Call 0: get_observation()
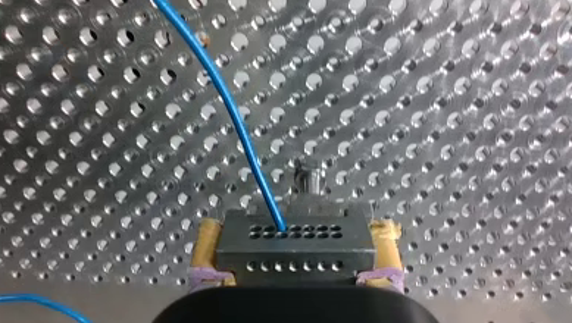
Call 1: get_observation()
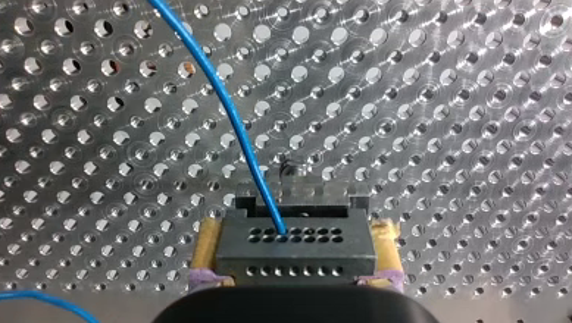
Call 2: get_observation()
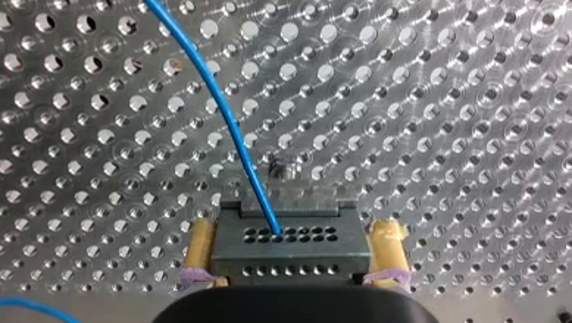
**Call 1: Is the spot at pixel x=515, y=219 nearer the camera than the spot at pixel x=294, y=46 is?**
No.

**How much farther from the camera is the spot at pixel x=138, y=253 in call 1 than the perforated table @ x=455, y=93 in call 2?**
2.1 in.

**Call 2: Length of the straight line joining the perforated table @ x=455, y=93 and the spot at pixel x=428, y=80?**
Approximately 0.7 in.

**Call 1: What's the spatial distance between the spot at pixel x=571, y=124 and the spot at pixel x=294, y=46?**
Approximately 6.5 in.

